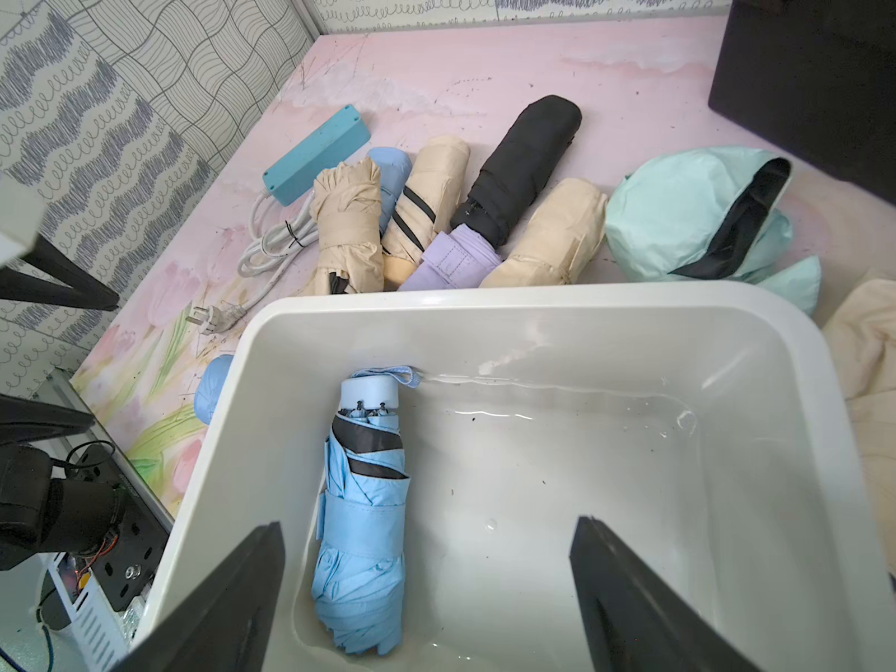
- find the forward offset of the toolbox at pixel (x=835, y=103) from the fingertips along the approach axis
Roughly is fine.
- 238 mm
- How far do the fingertips need to slide left or right to match up with the toolbox at pixel (x=835, y=103)? Roughly is fine.
- Right: 284 mm
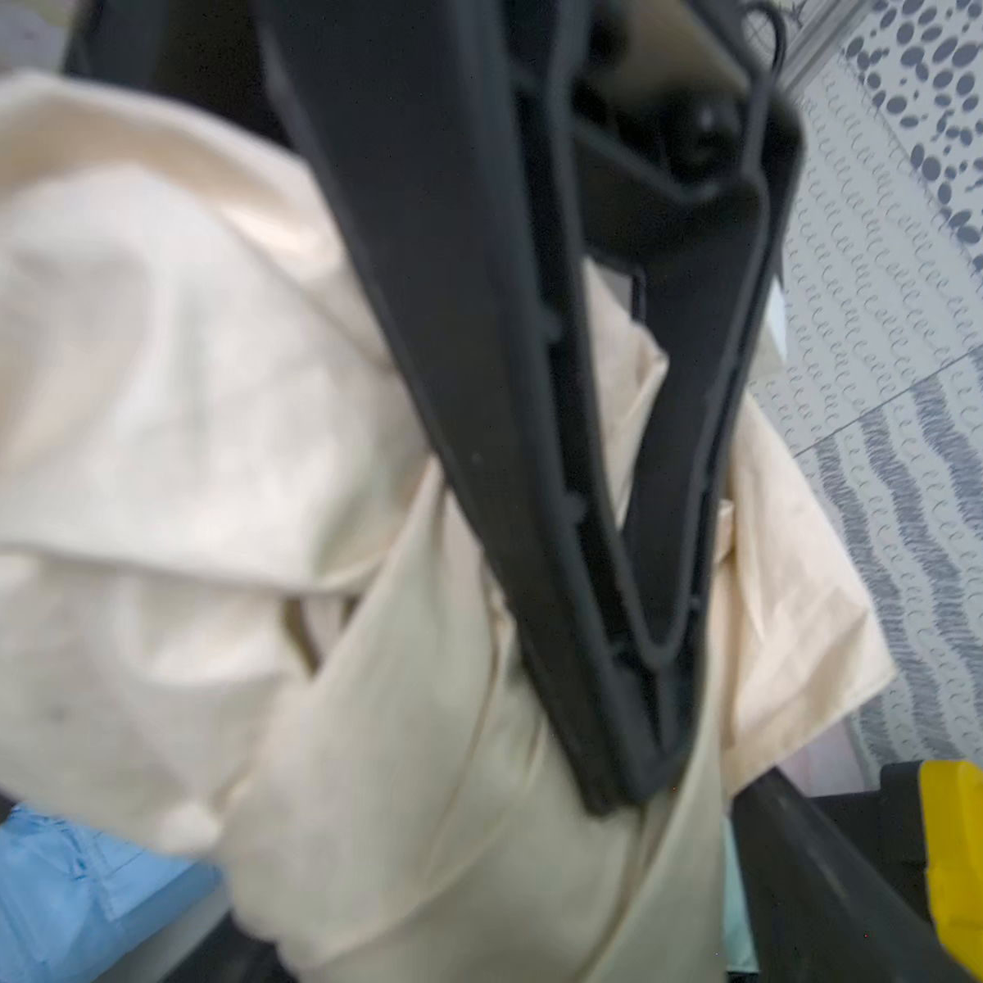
- How far do the fingertips need to slide left or right to match up with the cream fabric at pixel (x=116, y=383)? Roughly is fine.
- Left: 35 mm
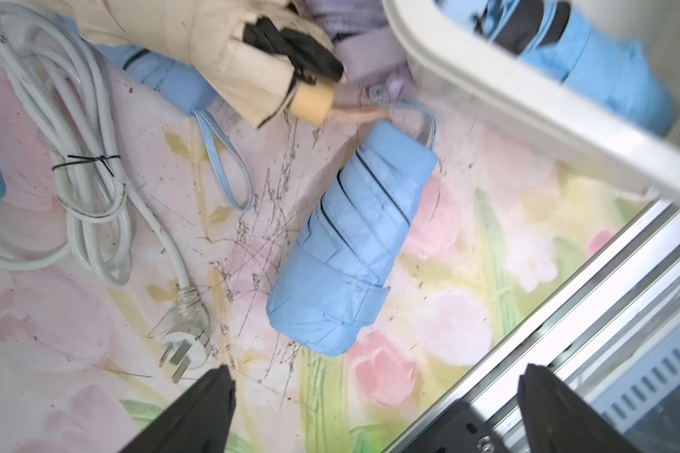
- How far do the fingertips need to slide left or right to match up with the box at pixel (x=495, y=88)? Roughly is fine.
- Right: 41 mm
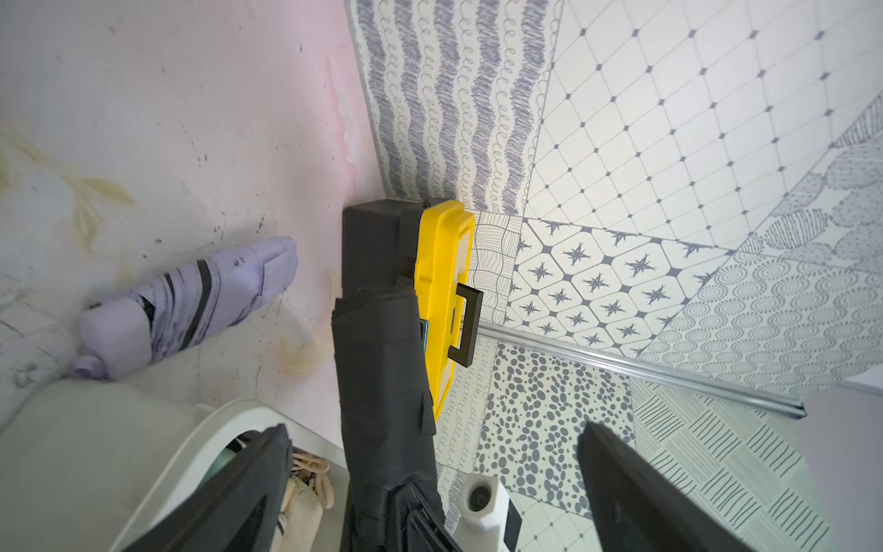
- How far do the fingertips need to slide left or right to match up with the lilac umbrella at pixel (x=192, y=307)? Roughly is fine.
- Left: 181 mm
